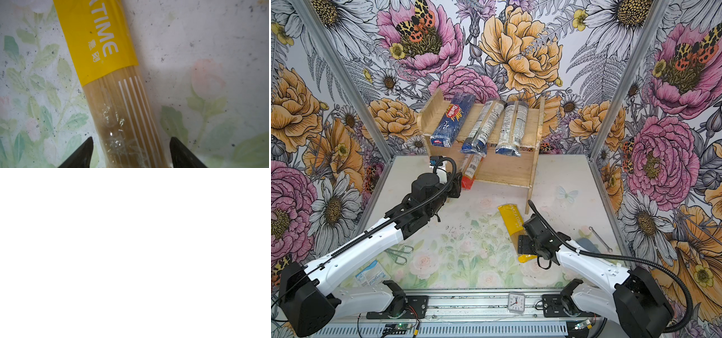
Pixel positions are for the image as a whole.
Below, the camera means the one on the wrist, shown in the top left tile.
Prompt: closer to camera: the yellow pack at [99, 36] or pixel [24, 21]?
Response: The yellow pack at [99, 36] is nearer the lens.

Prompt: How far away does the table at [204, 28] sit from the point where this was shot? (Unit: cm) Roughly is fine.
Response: About 10 cm.

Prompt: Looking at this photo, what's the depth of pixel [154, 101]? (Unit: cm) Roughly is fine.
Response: About 12 cm.

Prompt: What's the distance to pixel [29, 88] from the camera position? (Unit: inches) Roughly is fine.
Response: Around 6 in.

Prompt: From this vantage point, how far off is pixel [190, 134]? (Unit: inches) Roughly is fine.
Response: 4 in, roughly.

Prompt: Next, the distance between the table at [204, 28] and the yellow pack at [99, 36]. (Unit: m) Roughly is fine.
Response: My estimate is 0.11 m.

